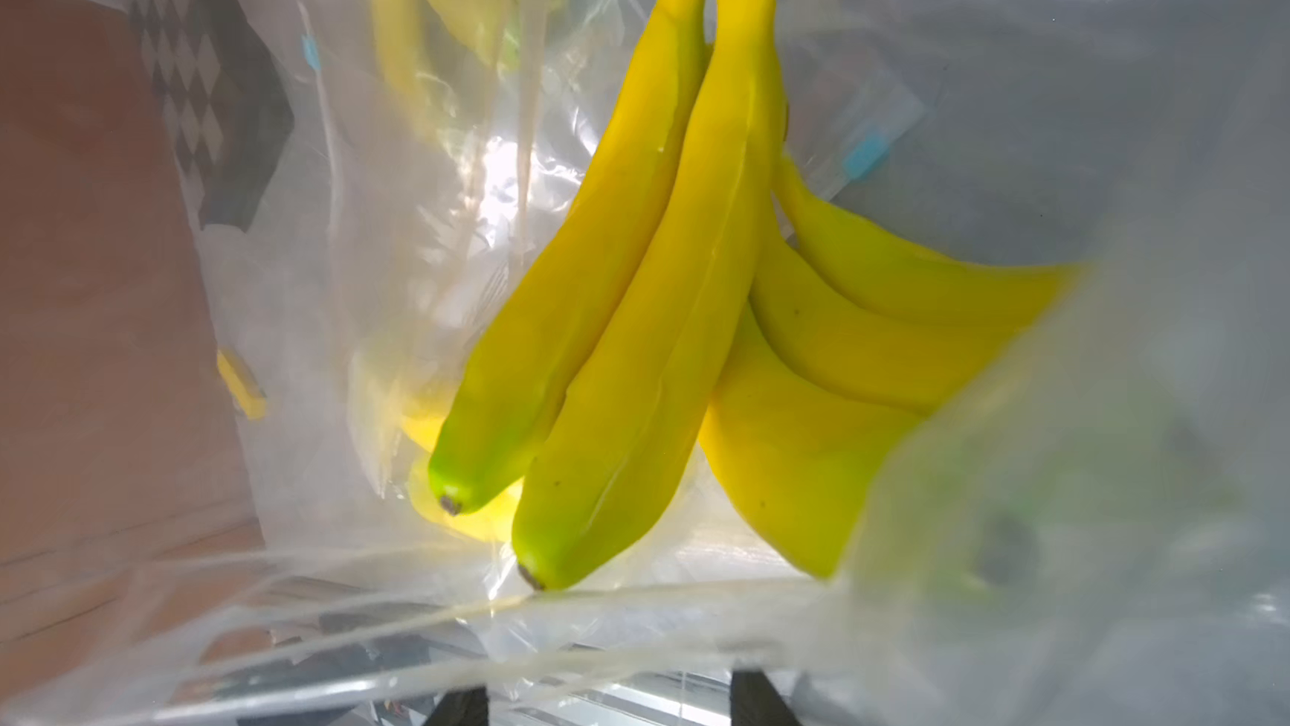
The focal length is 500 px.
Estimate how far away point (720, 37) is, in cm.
13.2
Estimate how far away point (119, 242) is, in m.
0.605
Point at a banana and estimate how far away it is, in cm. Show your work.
Pixel: (605, 474)
Edges: (560, 588), (773, 36)
Size in pixels = sqrt((773 - 560)^2 + (588 - 36)^2) = 592 px
Real size: about 13.9 cm
Distance = focal length * real size / size in pixels = 500 * 13.9 / 592 = 11.7 cm
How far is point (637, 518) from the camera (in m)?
0.113
